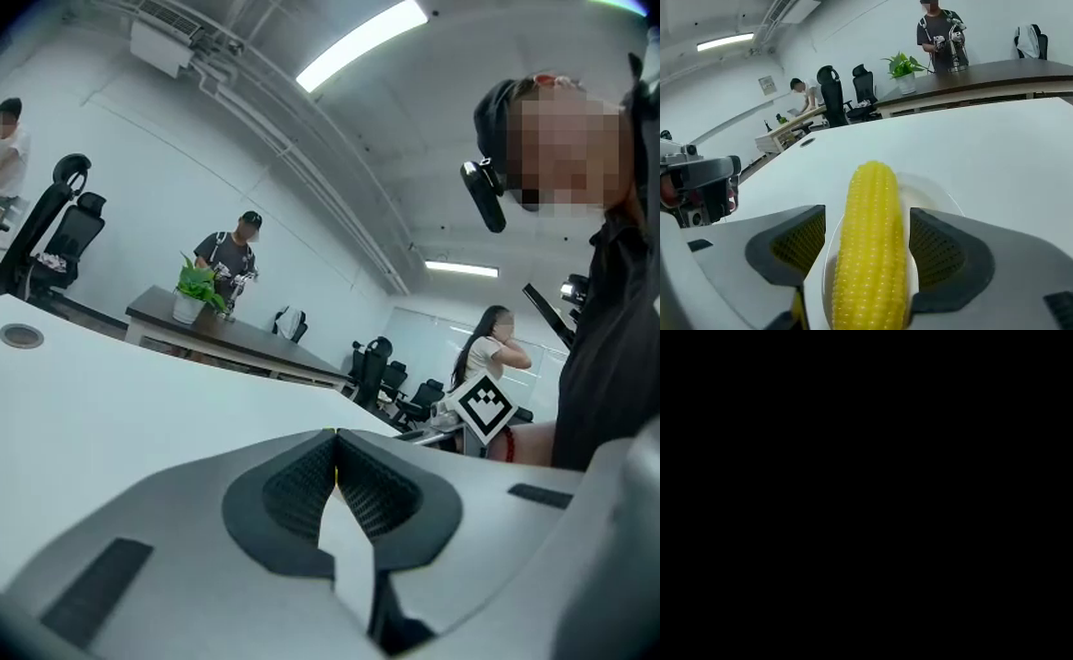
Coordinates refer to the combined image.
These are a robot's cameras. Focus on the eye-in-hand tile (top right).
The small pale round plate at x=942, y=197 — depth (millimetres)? around 154 millimetres
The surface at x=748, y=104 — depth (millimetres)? around 3203 millimetres
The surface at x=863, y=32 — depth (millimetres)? around 2038 millimetres
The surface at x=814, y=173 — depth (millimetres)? around 313 millimetres
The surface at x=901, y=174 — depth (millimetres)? around 205 millimetres
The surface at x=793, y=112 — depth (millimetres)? around 2283 millimetres
